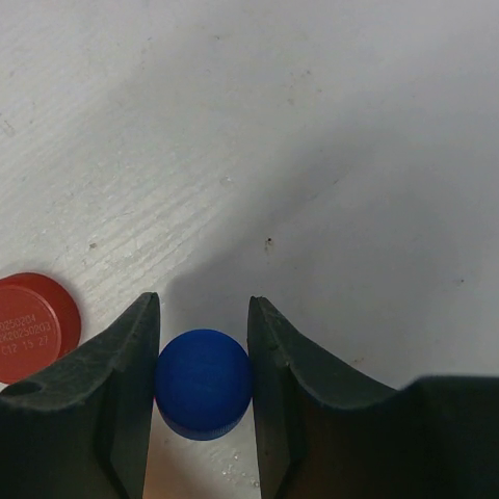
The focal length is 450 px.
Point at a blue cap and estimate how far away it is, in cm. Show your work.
Pixel: (203, 383)
Edges: (203, 329), (203, 440)
Apparent size = 440 - 329 = 111 px
Actual size: about 3.0 cm
Depth = focal length * actual size / apparent size = 450 * 3.0 / 111 = 12.2 cm
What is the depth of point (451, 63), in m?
0.150
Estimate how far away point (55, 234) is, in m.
0.166
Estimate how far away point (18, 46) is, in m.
0.162
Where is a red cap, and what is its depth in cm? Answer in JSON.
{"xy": [22, 326], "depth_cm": 15.9}
